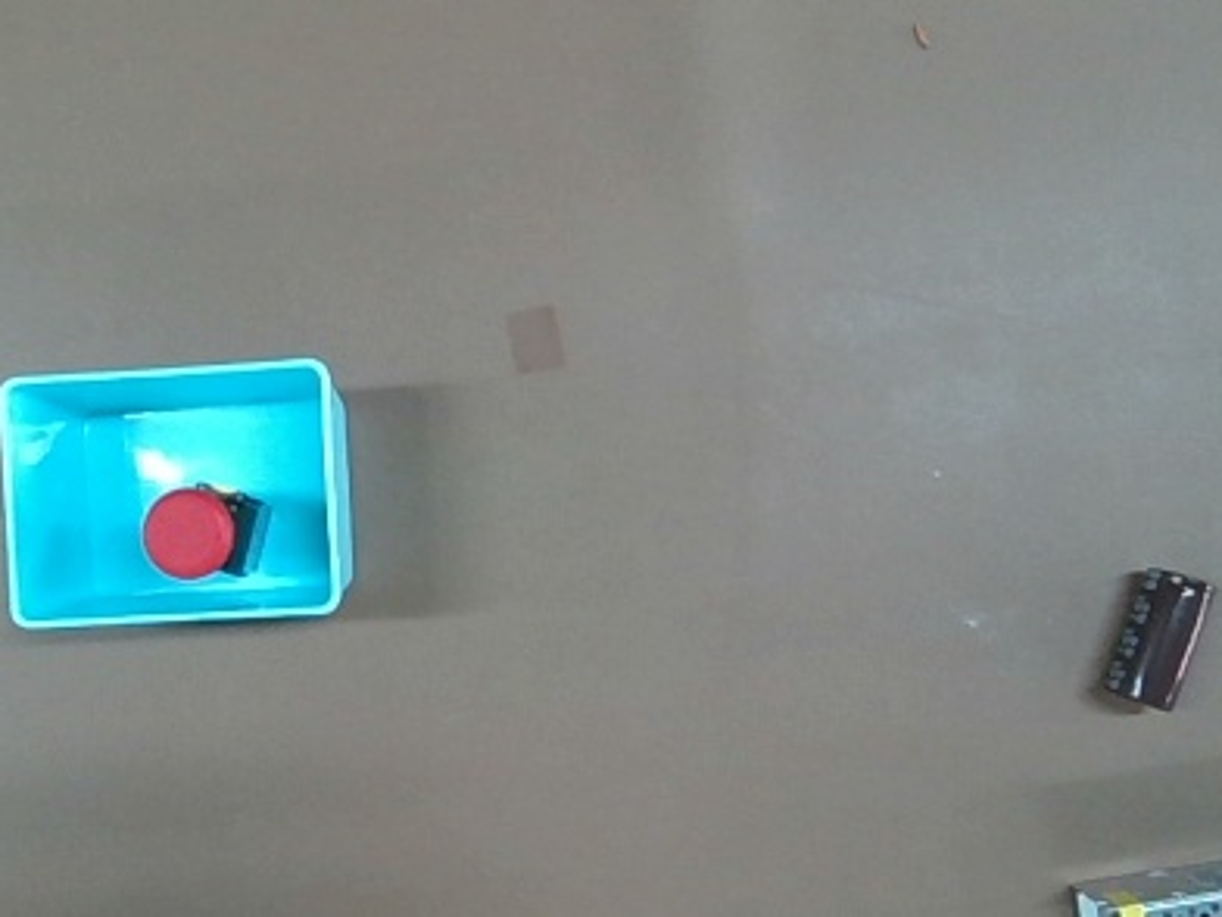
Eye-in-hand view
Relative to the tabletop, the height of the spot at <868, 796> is 0.0 inches.
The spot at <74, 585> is 0.9 inches above the tabletop.
